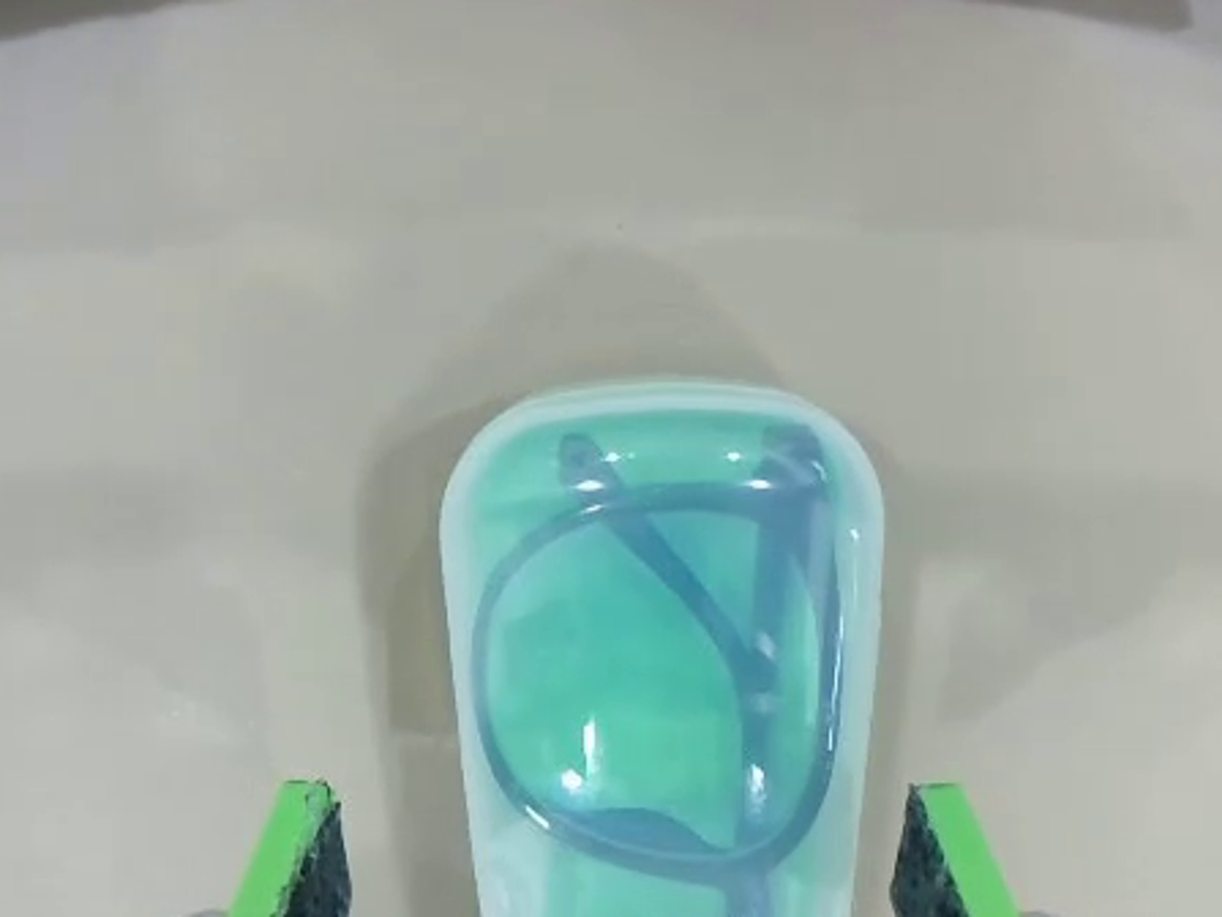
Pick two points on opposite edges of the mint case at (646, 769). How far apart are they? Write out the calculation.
Physical size ≈ 6.0 cm
Opposite edges: (465, 769), (866, 769)
Apparent size = 866 - 465 = 401 px
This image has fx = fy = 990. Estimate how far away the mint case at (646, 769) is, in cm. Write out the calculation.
Distance from the camera = focal length · physical size / apparent size = 990 · 6.0 / 401 = 14.8 cm
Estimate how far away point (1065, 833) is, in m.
0.177
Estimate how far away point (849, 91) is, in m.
0.133
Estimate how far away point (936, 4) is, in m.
0.128
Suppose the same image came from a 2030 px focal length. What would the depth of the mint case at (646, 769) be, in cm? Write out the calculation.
Distance from the camera = focal length · physical size / apparent size = 2030 · 6.0 / 401 = 30.4 cm
